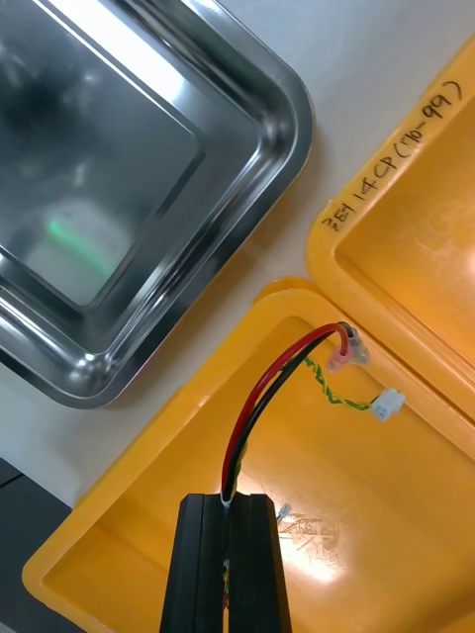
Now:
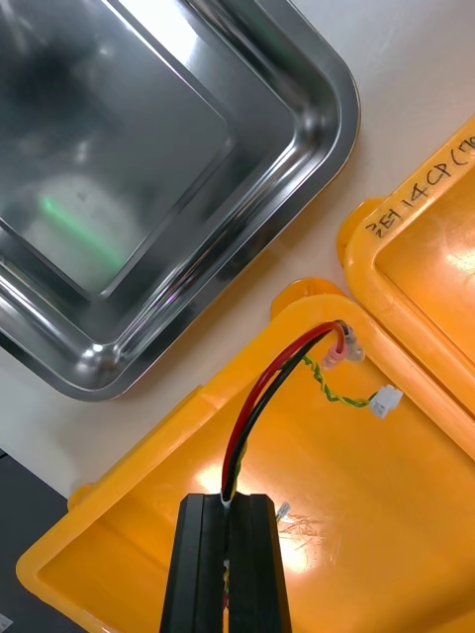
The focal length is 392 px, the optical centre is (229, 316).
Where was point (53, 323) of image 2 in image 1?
[49, 337]
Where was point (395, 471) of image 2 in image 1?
[389, 464]
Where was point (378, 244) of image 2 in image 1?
[336, 238]
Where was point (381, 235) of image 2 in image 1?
[337, 229]
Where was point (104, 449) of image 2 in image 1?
[104, 457]
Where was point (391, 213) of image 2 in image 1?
[344, 207]
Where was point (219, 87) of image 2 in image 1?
[185, 104]
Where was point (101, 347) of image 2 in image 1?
[93, 356]
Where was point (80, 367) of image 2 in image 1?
[73, 376]
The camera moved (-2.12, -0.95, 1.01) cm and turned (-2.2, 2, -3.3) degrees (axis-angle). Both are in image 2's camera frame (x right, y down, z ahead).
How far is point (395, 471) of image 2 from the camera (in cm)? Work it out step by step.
Same point in image 1: (389, 464)
Lens distortion: small
Corrected for the turn = (389, 464) rotated by (2.2, -2, 3.3) degrees = (363, 454)
Shift in x = 363 - 395 = -32 px
Pixels from centre = 363 - 229 = 134 px
Depth = (focal length * move right - pixels from centre * move ahead) / shift = (392 * (-2.12) - 134 * 1.01) / (-32) = (-831.04 - 135.34) / (-32) = -966.38 / (-32) = 30.2 cm
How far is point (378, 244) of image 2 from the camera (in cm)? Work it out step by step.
Same point in image 1: (336, 238)
Lens distortion: small
Corrected for the turn = (336, 238) rotated by (2.2, -2, 3.3) degrees = (327, 229)
Shift in x = 327 - 378 = -51 px
Pixels from centre = 327 - 229 = 98 px
Depth = (focal length * move right - pixels from centre * move ahead) / shift = (392 * (-2.12) - 98 * 1.01) / (-51) = (-831.04 - 98.98) / (-51) = -930.02 / (-51) = 18.2 cm
